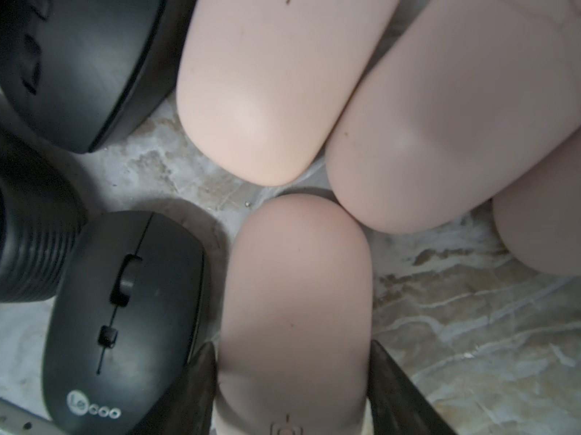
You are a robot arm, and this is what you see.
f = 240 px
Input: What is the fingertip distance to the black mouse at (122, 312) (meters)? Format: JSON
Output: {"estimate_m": 0.065}
